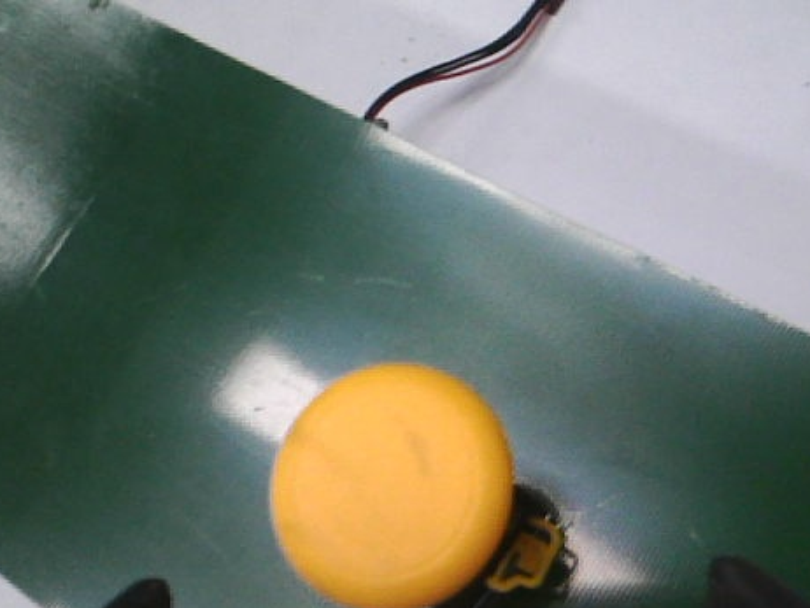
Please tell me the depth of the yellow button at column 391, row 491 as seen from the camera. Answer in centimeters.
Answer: 12.9
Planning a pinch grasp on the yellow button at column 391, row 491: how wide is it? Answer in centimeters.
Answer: 3.7
